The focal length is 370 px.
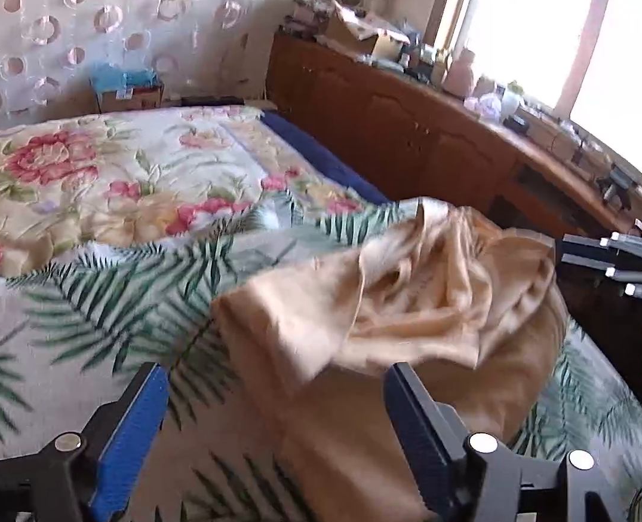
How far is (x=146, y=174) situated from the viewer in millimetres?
779

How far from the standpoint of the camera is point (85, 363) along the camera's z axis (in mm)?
166

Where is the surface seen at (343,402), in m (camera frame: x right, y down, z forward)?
(0.012, 0.067, 0.169)

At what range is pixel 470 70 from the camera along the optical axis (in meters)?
1.351

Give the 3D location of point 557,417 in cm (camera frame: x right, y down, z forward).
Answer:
(19.1, 11.8, 22.8)

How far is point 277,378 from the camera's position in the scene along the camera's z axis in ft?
0.578

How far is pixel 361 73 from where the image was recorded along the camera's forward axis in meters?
1.497

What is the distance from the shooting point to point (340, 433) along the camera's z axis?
16.0 cm

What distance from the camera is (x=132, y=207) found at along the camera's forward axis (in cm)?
67.0

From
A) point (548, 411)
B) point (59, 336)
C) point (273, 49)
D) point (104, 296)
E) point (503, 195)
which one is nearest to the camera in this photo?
point (59, 336)

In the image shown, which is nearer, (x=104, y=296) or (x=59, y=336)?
(x=59, y=336)

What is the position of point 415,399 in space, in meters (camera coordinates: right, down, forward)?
(0.026, 0.036, 0.091)

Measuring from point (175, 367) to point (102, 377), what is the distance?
1.66 inches

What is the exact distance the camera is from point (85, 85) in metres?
1.332

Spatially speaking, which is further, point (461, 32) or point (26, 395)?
point (461, 32)

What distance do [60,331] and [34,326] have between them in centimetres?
1.9

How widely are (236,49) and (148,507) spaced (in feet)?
6.730

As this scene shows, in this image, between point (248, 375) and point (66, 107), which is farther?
point (66, 107)

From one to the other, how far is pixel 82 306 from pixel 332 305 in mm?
152

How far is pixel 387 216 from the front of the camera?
0.365 metres

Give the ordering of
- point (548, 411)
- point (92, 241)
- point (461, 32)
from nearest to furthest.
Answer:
point (548, 411) < point (92, 241) < point (461, 32)

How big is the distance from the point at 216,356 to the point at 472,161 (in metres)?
1.313

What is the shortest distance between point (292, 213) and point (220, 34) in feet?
5.079
